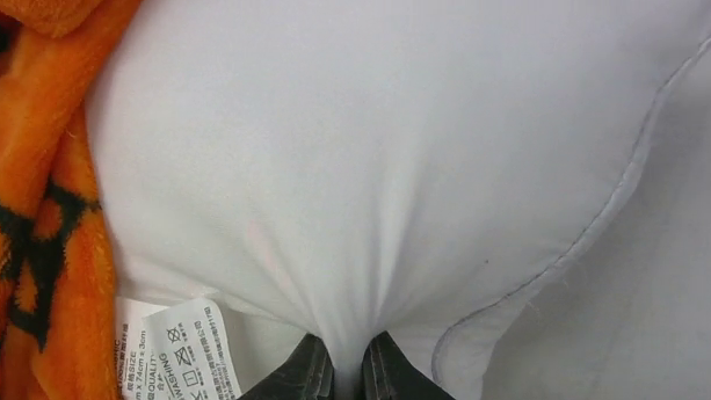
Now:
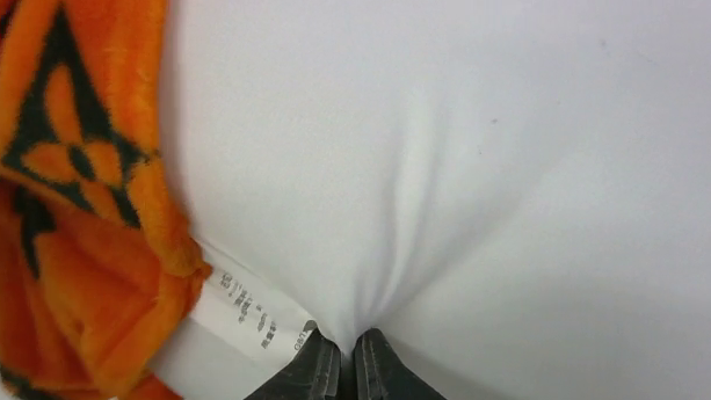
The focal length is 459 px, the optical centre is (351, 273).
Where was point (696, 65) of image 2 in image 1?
out of view
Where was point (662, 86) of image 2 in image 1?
out of view
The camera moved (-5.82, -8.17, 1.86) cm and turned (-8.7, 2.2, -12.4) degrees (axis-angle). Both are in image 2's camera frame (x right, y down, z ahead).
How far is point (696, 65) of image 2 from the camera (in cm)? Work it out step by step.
In image 1: out of view, so can't triangulate
Depth by eye ~ 12.7 cm
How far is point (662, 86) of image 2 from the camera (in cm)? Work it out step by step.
In image 1: out of view, so can't triangulate
Depth by eye ~ 13.0 cm
